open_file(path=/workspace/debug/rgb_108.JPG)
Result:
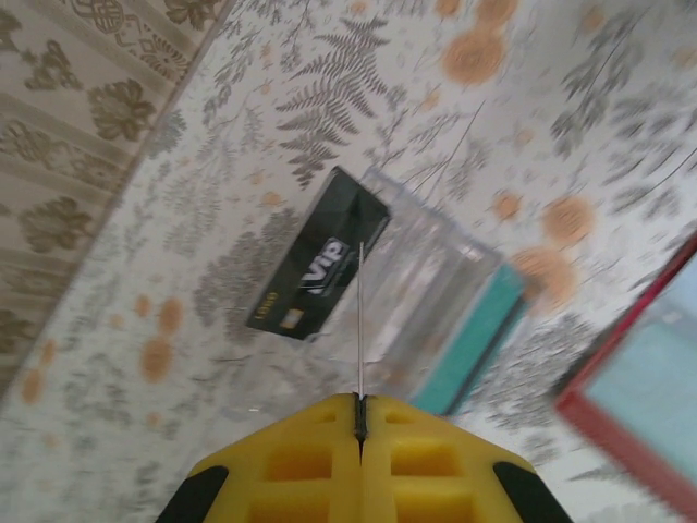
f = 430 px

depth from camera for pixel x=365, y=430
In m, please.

0.074 m

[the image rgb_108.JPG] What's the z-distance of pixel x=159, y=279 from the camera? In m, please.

0.400 m

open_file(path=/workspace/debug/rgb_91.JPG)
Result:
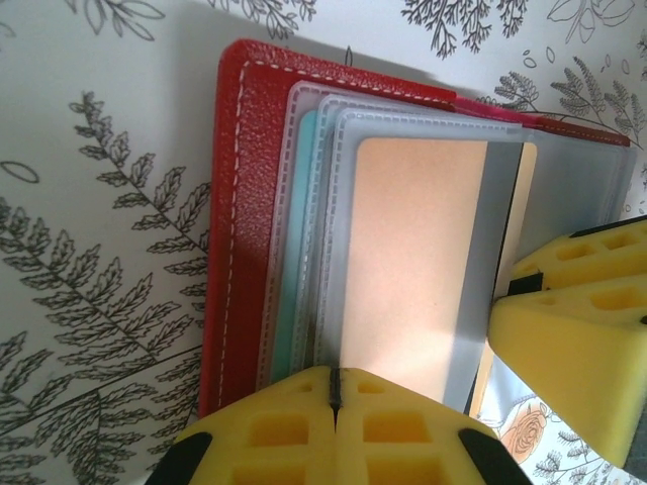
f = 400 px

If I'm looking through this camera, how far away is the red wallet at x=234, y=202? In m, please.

0.072 m

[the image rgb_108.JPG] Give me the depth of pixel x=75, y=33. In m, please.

0.377 m

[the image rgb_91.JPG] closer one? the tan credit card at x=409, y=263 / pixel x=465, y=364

The tan credit card at x=409, y=263

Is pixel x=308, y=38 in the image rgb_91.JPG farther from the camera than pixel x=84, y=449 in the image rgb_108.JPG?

No

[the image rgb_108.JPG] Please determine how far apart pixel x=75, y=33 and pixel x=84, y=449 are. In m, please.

0.383 m

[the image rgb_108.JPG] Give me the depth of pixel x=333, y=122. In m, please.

0.353 m

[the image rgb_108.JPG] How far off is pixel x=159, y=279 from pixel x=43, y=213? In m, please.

0.155 m

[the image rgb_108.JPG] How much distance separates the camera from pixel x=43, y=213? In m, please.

0.432 m

